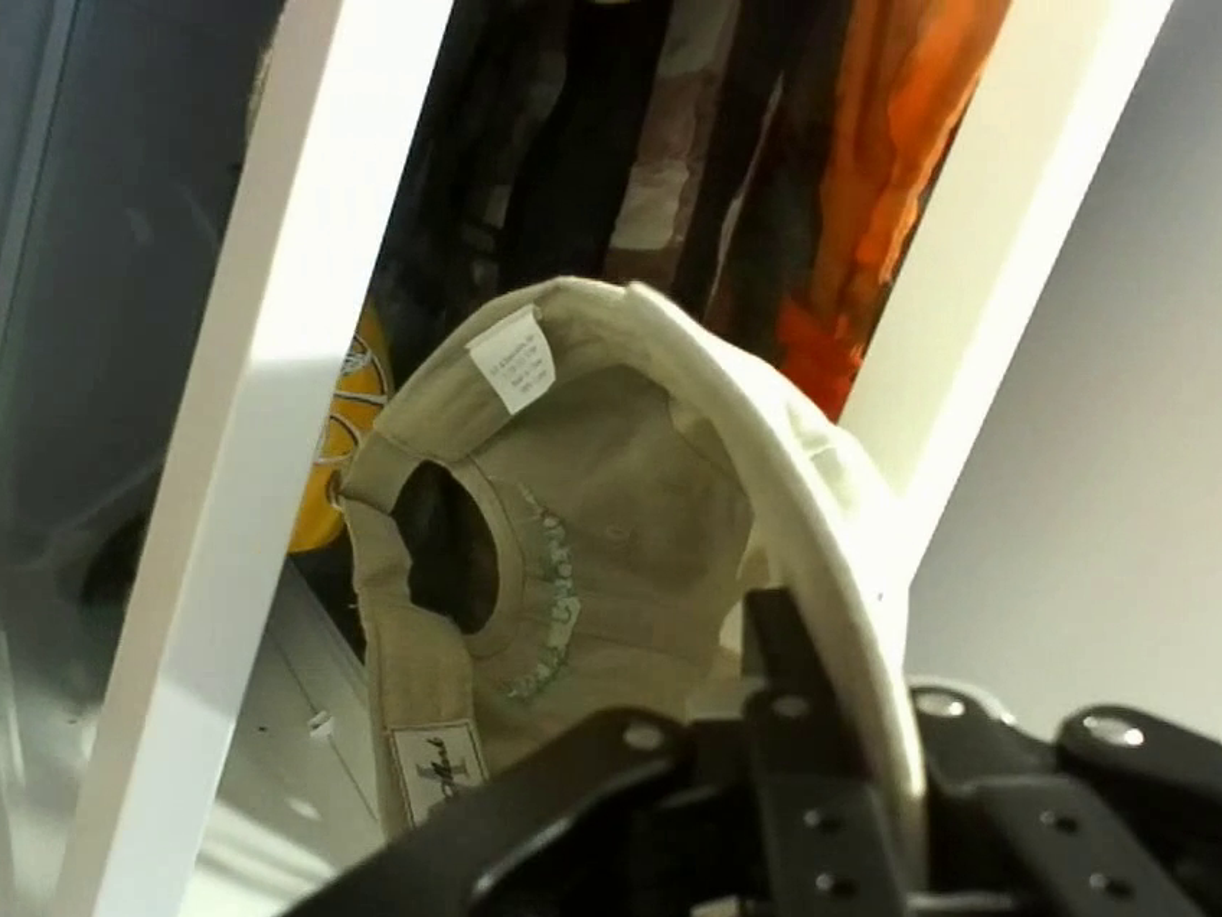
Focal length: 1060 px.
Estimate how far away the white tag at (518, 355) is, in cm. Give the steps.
Real size ≈ 1.5 cm
Edges: (495, 323), (544, 392)
Size in pixels = sqrt((544 - 495)^2 + (392 - 323)^2) = 85 px
Depth = focal length * real size / size in pixels = 1060 * 1.5 / 85 = 18.7 cm
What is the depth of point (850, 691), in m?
0.126
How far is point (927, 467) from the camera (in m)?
0.302
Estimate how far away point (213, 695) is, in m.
0.216
